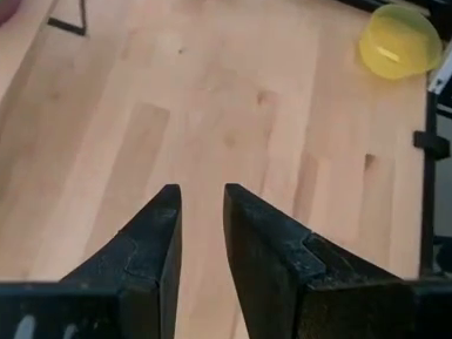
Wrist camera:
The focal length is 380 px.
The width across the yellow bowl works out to 5.0 inches.
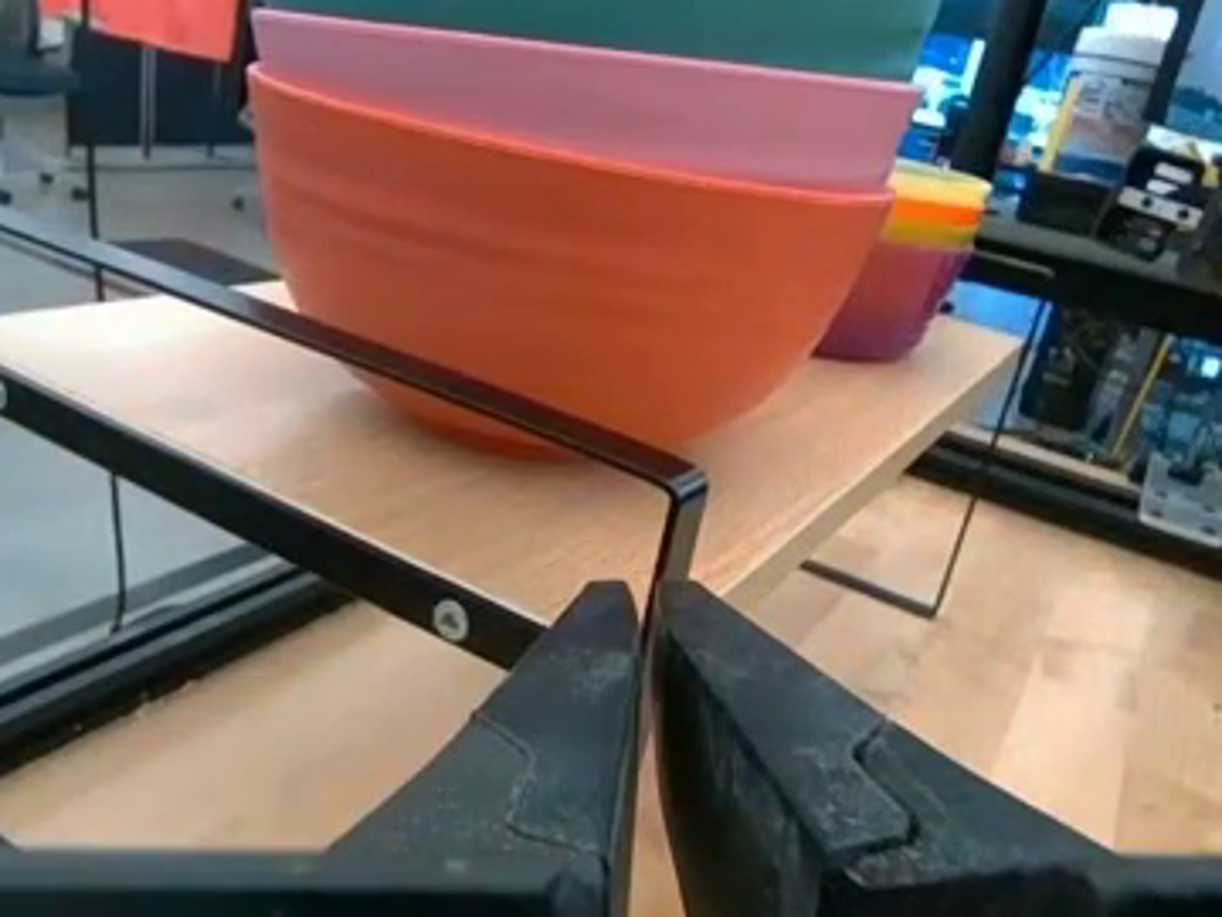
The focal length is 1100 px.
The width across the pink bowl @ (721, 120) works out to 0.7 inches.
